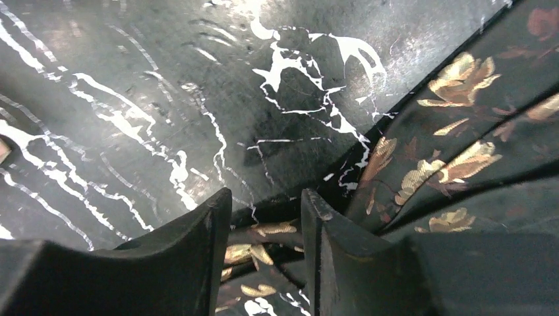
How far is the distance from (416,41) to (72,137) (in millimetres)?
186

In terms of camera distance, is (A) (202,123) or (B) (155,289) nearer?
(B) (155,289)

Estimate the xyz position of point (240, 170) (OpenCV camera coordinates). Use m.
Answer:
(-0.023, 0.005, 0.163)

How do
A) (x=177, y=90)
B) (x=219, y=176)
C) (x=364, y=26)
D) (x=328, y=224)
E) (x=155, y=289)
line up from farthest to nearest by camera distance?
(x=219, y=176) > (x=177, y=90) > (x=364, y=26) > (x=328, y=224) > (x=155, y=289)

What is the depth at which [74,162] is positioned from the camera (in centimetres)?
17.1

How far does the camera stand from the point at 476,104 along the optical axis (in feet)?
0.42

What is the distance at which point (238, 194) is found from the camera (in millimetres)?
171

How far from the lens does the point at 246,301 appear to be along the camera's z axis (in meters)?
0.22

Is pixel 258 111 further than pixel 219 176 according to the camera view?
No

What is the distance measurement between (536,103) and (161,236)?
0.530ft

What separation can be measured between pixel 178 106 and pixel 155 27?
38 millimetres

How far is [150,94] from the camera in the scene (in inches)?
5.71

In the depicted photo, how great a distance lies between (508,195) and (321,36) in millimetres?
132

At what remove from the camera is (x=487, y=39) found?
0.382ft

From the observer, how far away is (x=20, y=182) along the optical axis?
183 mm

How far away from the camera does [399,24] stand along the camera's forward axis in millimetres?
119

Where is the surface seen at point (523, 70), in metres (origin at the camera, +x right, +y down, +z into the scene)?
(0.103, -0.038, 0.120)
